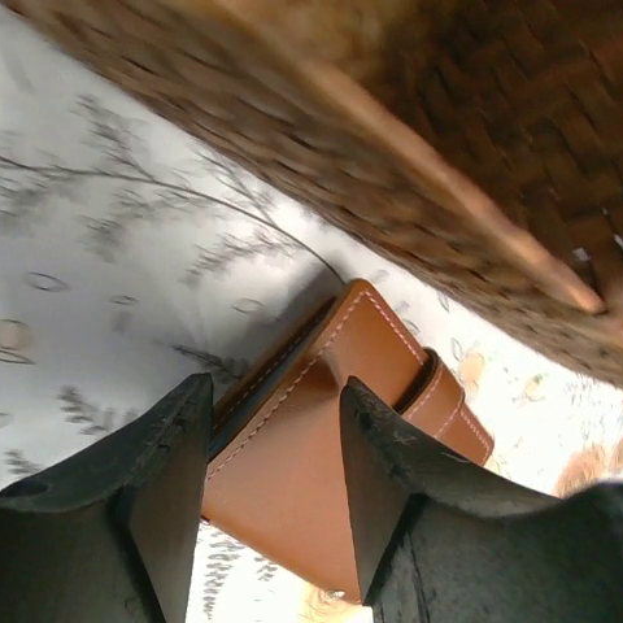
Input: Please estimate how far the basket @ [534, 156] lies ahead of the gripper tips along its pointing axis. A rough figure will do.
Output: Around 2 cm to go.
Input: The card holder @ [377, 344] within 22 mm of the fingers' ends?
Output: No
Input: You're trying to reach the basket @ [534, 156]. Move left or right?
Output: I'm going with right.
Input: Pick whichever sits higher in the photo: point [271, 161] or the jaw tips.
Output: Point [271, 161] is higher in the photo.
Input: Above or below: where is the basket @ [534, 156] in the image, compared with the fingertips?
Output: The basket @ [534, 156] appears above the fingertips in the image.
